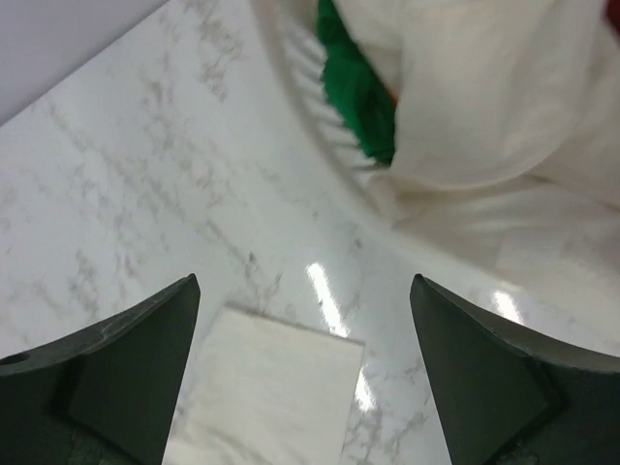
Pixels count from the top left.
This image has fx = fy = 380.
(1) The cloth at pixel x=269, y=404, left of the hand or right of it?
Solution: left
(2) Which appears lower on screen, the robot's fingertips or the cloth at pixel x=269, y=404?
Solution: the cloth at pixel x=269, y=404
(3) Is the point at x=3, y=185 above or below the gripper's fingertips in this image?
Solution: above
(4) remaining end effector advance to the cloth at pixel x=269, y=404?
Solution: approximately 5.9 centimetres
